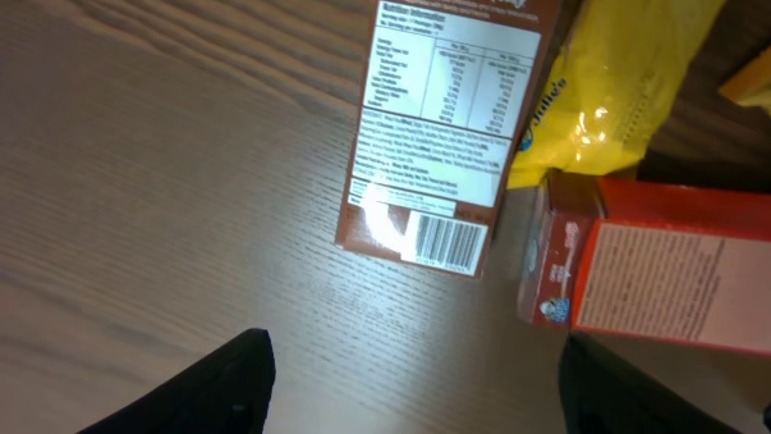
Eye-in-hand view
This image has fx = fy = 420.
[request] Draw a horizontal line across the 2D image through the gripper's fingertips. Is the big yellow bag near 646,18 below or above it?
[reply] above
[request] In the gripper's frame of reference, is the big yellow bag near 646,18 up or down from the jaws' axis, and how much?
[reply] 2.6 inches up
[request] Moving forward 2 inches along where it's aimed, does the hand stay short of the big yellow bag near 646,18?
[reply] yep
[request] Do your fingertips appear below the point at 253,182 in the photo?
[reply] yep
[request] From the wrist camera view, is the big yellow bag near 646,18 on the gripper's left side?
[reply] nope
